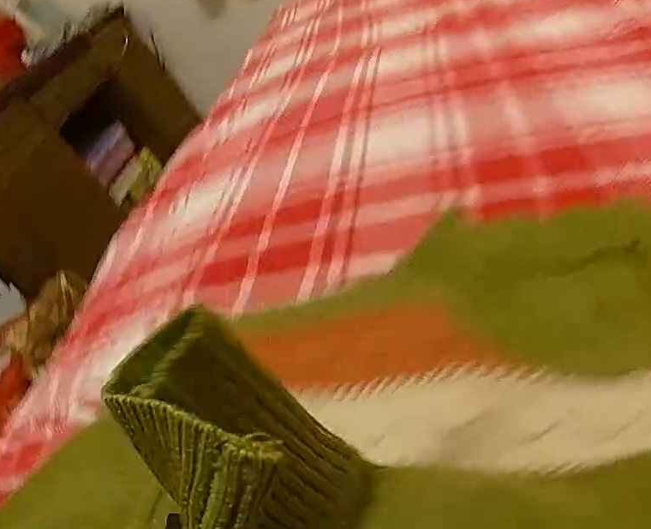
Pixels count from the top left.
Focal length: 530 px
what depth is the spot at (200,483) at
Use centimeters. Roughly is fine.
9
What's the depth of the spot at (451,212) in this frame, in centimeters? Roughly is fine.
27
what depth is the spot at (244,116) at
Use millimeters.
542
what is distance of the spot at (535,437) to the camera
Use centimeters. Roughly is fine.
16
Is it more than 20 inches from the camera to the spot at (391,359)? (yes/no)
no
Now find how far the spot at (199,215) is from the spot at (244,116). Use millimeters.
187
